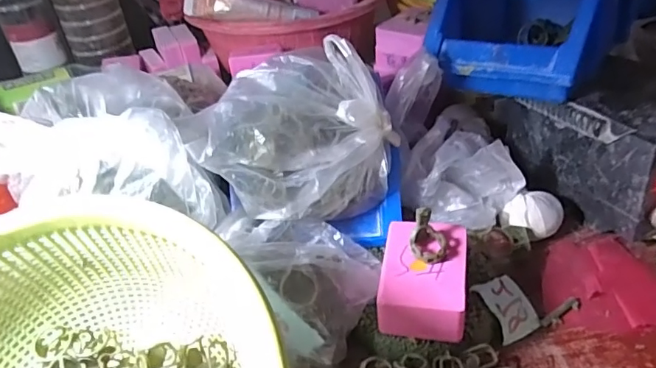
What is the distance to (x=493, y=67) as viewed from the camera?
379 mm

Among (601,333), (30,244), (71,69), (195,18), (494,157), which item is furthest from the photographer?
(71,69)

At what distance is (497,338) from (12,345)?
27.4 cm

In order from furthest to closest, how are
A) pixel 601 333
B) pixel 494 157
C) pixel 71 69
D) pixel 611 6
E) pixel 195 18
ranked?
pixel 71 69 > pixel 195 18 > pixel 611 6 > pixel 494 157 > pixel 601 333

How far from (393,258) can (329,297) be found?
46mm

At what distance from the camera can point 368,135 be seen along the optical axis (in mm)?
341

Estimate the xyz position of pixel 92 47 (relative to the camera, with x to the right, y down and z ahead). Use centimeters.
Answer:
(-31.6, -18.4, 68.5)

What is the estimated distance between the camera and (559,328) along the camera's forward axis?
32.2 cm

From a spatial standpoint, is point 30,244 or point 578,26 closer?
point 30,244

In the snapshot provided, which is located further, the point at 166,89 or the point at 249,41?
the point at 249,41

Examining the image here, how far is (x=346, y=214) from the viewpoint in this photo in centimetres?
35.9

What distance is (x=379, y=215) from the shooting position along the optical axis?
0.364 metres

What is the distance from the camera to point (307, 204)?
0.327 meters

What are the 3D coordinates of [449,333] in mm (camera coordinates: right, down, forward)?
(68, 83, 285)

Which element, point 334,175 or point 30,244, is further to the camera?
point 334,175

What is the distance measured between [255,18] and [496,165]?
32.0 centimetres

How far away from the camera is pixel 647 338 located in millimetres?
310

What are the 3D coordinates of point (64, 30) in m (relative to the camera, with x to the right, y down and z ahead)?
(-0.348, -0.203, 0.673)

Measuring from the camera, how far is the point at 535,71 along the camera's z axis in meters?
0.360

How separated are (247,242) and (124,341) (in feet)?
0.280

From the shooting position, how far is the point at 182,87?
451 millimetres

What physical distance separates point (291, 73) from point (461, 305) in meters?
0.182

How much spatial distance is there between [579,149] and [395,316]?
0.204m
